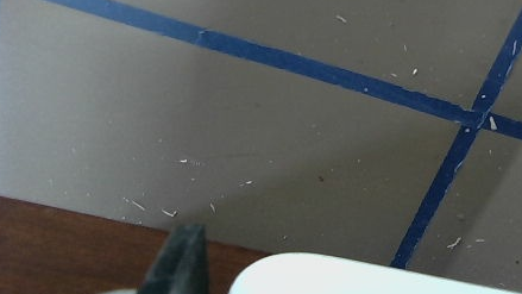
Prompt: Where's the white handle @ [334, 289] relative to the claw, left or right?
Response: Looks like left.

